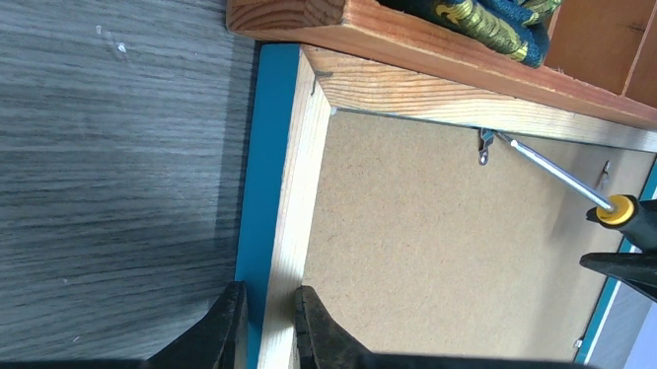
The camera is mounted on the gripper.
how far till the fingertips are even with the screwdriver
3.1 inches.

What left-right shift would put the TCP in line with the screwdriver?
Right by 8.9 inches.

